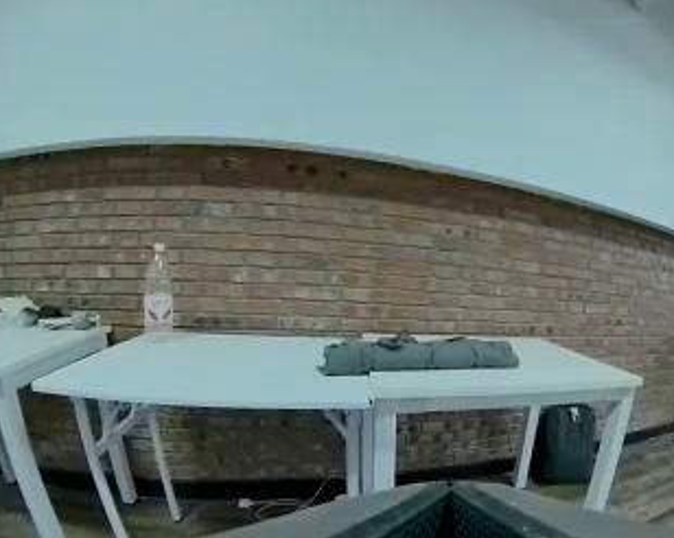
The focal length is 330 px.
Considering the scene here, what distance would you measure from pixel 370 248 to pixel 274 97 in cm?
65.0

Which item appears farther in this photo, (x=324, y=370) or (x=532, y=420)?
(x=532, y=420)

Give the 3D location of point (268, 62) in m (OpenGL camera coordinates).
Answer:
(-0.276, 0.737, -1.164)

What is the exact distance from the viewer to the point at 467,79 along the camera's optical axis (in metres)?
1.183

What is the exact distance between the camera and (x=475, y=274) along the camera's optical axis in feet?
4.350

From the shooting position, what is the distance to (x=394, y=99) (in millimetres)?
1177

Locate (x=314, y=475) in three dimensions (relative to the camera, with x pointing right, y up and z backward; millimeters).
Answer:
(-143, -874, -1284)

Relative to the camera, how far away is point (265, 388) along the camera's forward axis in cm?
70.4

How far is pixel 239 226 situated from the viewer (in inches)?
51.21

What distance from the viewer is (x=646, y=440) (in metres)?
1.347

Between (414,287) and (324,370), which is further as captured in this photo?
(414,287)

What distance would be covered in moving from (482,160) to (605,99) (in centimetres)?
82.0

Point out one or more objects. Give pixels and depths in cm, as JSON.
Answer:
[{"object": "garment", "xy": [419, 353], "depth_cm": 79.2}]

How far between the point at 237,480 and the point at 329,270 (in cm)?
97.0

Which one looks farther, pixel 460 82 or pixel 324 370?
pixel 460 82

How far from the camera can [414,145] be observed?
118.0 cm

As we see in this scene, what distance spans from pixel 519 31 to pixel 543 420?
1.848m

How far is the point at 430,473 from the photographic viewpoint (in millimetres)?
1321
